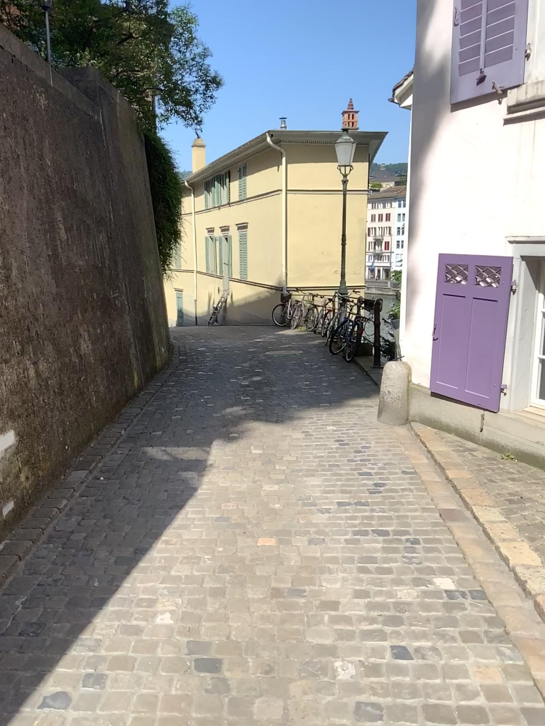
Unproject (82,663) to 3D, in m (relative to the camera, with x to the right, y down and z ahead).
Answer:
(-0.68, 1.08, 2.15)

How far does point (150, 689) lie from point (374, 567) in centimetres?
124

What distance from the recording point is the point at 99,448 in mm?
4758

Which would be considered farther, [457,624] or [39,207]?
[39,207]

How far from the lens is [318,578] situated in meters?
2.78

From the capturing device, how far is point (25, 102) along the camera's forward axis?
4.38 m

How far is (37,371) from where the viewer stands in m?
3.81

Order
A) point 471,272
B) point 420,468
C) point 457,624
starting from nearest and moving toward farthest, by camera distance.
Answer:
point 457,624, point 420,468, point 471,272

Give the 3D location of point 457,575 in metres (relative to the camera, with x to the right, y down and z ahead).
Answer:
(0.85, 0.99, 2.79)

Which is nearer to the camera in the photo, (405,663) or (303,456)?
(405,663)

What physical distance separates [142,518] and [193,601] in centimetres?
98

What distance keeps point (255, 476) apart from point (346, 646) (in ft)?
6.49

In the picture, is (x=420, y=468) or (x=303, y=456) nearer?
(x=420, y=468)

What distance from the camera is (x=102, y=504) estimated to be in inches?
145

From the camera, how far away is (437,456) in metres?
4.48

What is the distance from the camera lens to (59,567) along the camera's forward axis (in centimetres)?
291

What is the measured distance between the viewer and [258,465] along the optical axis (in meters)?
4.44

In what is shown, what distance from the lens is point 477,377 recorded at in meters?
4.61

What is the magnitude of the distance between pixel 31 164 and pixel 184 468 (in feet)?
7.94

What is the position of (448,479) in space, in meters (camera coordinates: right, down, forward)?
(1.16, 0.79, 4.02)

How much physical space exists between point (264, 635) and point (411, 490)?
1.80 m

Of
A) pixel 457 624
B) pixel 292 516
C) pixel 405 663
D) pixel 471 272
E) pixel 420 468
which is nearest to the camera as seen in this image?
pixel 405 663

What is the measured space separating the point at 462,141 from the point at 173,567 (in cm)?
375
